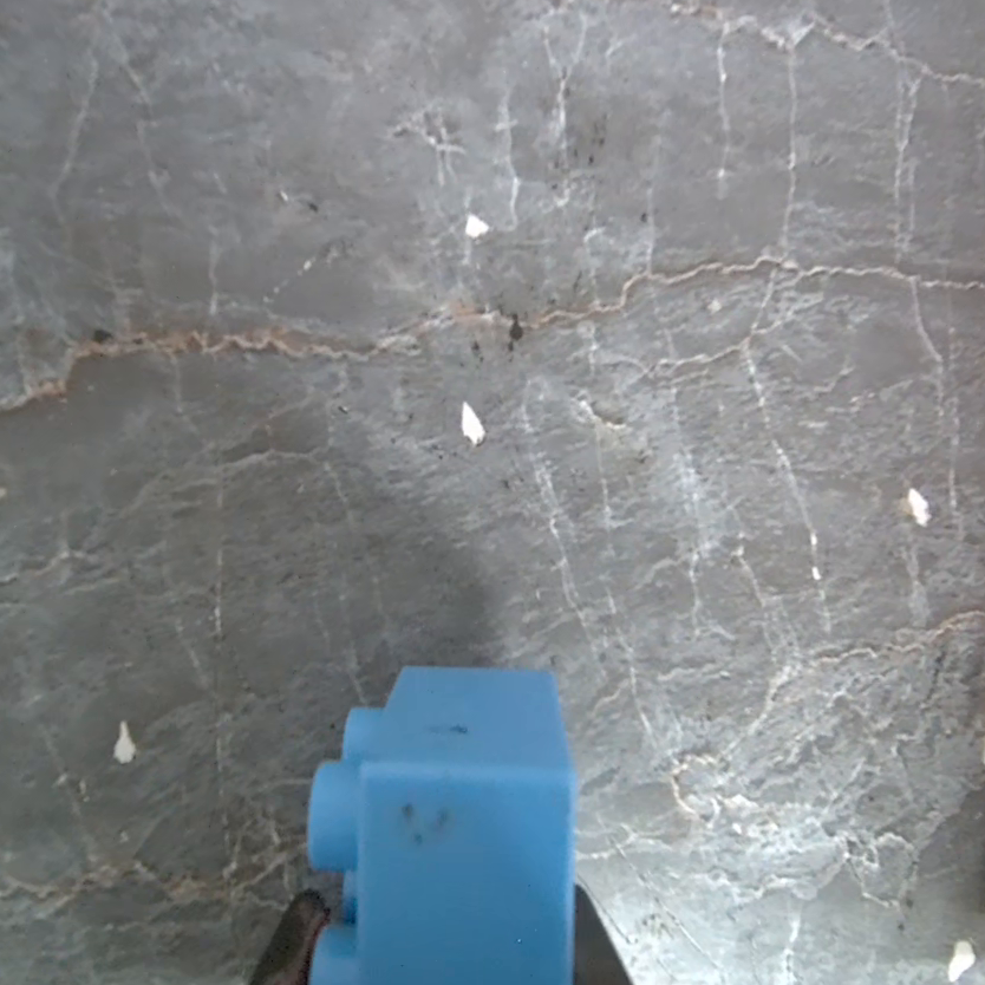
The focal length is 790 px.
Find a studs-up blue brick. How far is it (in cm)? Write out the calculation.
Location: (441, 810)
Endpoints: (314, 954), (572, 954)
Span in the image = 572 − 314 = 258 px
Physical span ≈ 2.4 cm
Distance = focal length × physical span / span in the image = 790 × 2.4 / 258 = 7.3 cm
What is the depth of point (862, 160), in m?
0.119
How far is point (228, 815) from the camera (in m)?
0.101
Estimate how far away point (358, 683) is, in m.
0.104
